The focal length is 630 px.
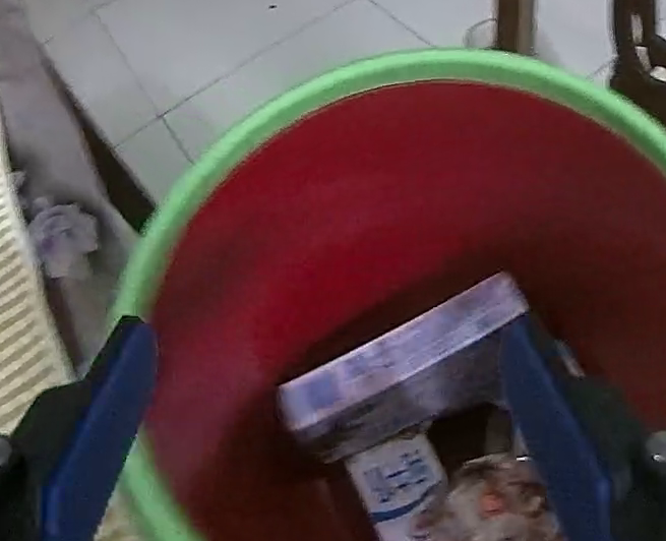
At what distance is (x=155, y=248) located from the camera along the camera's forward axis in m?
0.235

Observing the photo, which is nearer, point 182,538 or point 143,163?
point 182,538

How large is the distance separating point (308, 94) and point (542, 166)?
0.112 m

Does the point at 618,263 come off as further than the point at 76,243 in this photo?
No

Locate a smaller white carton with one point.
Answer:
(401,483)

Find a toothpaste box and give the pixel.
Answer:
[401, 376]

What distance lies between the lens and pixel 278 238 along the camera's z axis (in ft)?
0.947

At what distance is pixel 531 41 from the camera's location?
0.529 meters

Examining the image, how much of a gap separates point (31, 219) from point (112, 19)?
153.1 centimetres

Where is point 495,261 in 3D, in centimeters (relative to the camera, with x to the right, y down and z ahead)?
(8.6, -0.3, 32.7)

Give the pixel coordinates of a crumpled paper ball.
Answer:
(492, 519)

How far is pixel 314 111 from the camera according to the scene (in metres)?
0.263

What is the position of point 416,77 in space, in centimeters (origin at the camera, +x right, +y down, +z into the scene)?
(3.6, -8.3, 26.0)

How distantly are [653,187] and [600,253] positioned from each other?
0.052 meters

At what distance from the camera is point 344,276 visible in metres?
0.326

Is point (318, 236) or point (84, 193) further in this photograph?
point (84, 193)

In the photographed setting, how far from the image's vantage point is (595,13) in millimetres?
1272

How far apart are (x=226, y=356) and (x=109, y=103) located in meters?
1.350

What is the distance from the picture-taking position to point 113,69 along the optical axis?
150.8 centimetres

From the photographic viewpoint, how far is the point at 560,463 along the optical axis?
87 millimetres
